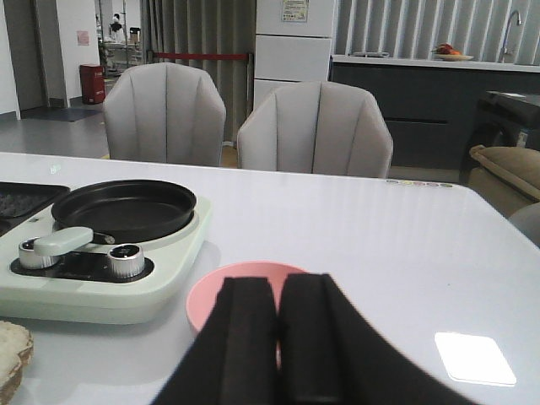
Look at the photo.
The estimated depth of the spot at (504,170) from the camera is 139.6 centimeters.
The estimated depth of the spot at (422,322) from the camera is 43.6 centimeters.
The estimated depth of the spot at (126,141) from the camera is 169.6 centimeters.
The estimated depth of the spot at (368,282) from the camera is 50.6 centimeters.
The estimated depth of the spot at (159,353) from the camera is 37.5 centimeters.
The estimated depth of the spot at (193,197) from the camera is 53.1 centimeters.
